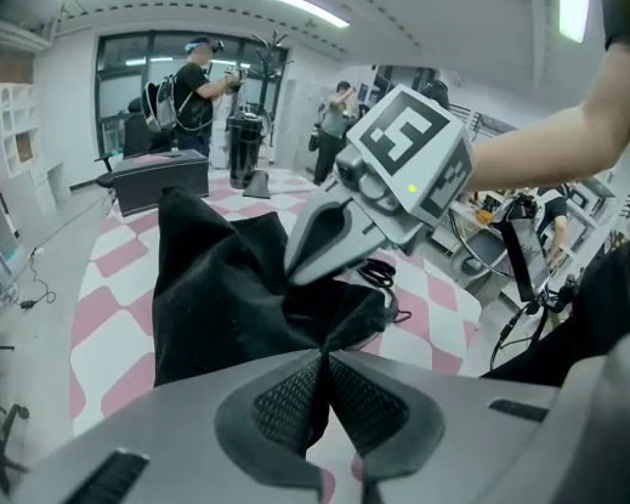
* **estimated 3D distance, the point at (398, 222) to the point at (183, 173):** 433 mm.
* **the point at (278, 366) depth value:** 82 mm.
* **farther target (the point at (398, 222), the point at (274, 152)):** The point at (274, 152).
* **straight-line distance the point at (463, 328) to the point at (274, 152):** 4214 mm.
* **proximity winner the point at (183, 173) vs the point at (463, 328):** The point at (463, 328).
* **estimated depth of the point at (391, 380):** 63 mm.
